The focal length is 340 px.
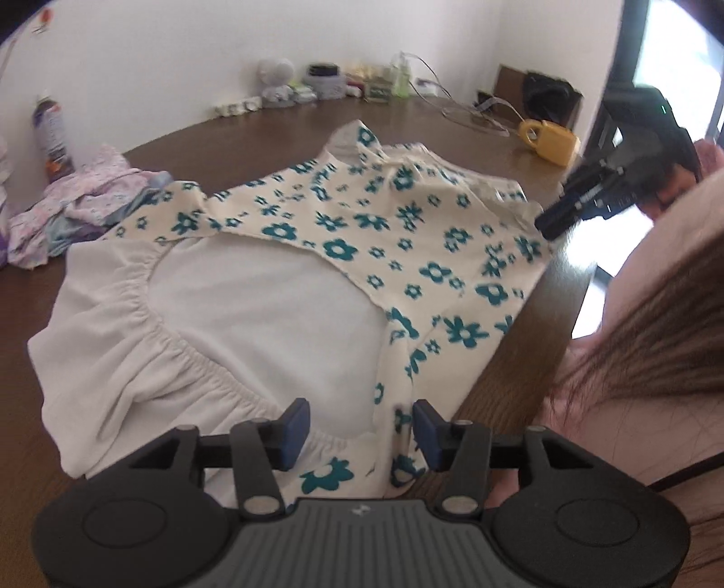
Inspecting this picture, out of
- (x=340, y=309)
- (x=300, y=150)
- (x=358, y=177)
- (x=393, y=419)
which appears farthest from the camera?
(x=300, y=150)

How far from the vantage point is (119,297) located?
0.773ft

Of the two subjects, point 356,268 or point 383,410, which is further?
point 356,268

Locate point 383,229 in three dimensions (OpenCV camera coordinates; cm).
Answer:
(2.2, -9.7, 32.5)

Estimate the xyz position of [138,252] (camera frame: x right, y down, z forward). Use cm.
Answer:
(-21.9, -7.3, 27.1)

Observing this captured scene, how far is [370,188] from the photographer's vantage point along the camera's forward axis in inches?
14.49

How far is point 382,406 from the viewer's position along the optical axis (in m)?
0.201

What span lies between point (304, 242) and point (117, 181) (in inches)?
11.63

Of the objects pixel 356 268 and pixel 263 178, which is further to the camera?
pixel 263 178

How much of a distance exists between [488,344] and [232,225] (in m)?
0.255

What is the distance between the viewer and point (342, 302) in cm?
25.9

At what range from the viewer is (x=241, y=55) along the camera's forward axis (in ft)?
1.824

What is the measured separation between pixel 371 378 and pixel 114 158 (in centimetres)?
52.1

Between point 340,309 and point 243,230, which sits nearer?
point 340,309

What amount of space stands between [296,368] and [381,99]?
829mm

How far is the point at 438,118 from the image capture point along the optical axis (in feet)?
2.299

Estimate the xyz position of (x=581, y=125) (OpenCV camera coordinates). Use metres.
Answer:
(1.083, -0.995, 1.170)

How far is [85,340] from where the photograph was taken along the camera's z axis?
197 mm

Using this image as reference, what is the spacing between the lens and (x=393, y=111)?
0.687 metres

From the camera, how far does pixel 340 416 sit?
19.9 cm

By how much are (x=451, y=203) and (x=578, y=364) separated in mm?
212

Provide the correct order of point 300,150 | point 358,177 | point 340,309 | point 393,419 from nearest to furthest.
point 393,419 → point 340,309 → point 358,177 → point 300,150

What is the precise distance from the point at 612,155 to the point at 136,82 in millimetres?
809
